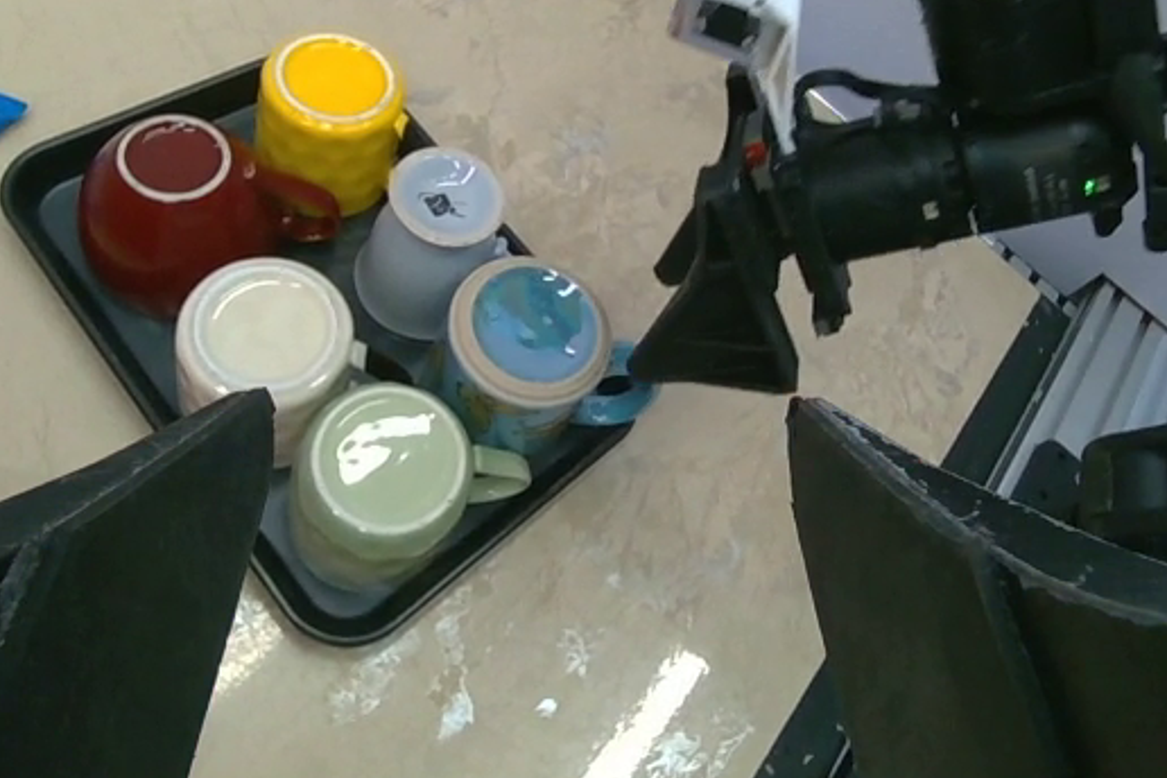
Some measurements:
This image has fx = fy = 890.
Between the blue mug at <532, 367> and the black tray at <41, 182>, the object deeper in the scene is the black tray.
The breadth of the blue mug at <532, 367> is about 89 mm.
